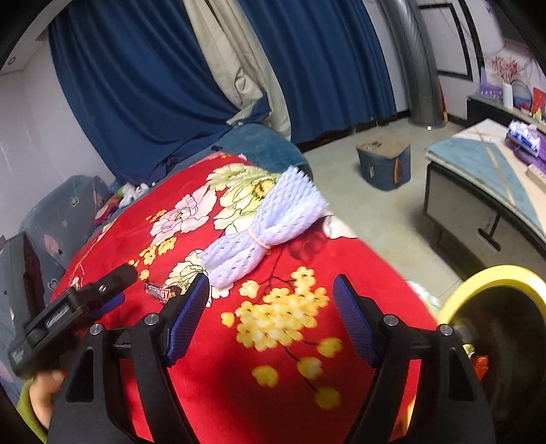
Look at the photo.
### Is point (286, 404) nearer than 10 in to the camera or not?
Yes

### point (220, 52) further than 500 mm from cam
Yes

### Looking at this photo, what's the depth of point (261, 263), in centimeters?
22.5 cm

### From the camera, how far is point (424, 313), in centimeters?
12.1 cm

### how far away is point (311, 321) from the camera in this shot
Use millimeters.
152 mm

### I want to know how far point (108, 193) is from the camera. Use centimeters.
141.8 cm

